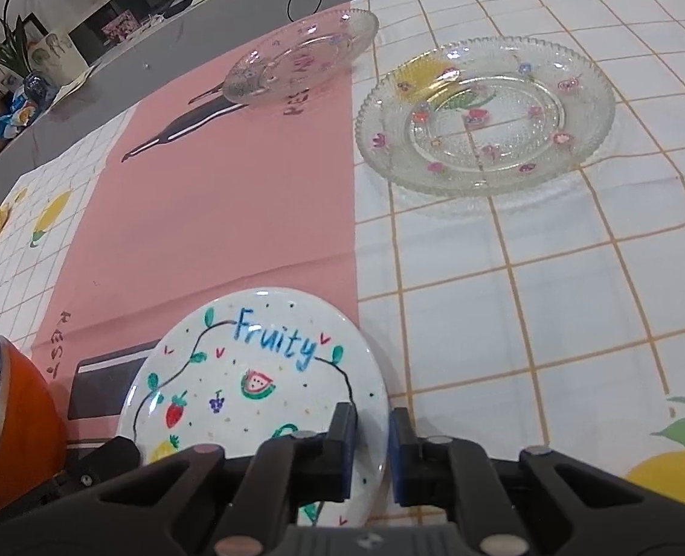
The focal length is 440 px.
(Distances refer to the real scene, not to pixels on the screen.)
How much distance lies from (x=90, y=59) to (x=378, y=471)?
202.0 cm

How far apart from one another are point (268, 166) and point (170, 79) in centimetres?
140.9

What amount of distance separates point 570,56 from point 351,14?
221mm

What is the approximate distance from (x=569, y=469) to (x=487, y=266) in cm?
12.1

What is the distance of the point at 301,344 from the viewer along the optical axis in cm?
17.7

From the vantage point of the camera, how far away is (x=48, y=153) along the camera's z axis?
161.7 centimetres

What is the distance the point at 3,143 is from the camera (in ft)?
5.274

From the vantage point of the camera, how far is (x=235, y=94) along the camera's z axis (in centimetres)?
35.7

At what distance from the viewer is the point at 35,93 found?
4.749 feet

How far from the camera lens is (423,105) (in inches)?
10.38

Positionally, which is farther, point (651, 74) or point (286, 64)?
point (286, 64)

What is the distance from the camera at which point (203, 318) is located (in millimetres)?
204

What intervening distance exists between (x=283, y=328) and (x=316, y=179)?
110mm

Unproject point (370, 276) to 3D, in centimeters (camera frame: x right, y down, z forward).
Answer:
(1.3, -0.1, 20.7)

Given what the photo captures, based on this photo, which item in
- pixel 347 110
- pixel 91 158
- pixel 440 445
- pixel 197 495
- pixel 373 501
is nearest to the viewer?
pixel 197 495

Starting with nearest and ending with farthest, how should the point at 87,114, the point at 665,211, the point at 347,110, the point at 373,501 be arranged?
the point at 373,501
the point at 665,211
the point at 347,110
the point at 87,114

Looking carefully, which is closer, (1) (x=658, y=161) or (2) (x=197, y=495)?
(2) (x=197, y=495)

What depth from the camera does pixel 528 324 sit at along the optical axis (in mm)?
164

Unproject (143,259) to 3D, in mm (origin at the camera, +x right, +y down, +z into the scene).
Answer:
(-140, -15, 296)

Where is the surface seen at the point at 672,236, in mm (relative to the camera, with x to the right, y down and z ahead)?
(140, -21, 155)

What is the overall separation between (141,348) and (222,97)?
255 mm

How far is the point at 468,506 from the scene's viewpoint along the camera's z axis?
64 mm

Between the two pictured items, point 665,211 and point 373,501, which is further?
point 665,211
